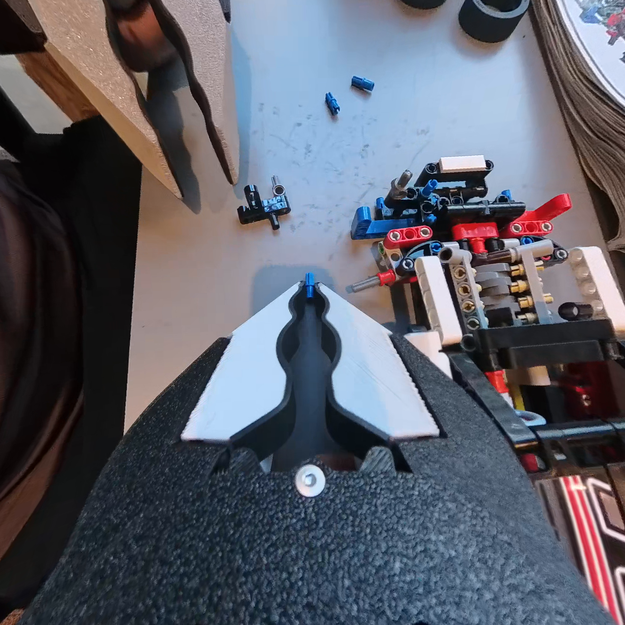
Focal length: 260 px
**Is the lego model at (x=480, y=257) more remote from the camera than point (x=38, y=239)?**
No.

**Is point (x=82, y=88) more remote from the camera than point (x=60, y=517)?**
No.

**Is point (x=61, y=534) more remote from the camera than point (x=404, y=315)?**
Yes.

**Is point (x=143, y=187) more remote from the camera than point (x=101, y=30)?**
Yes.

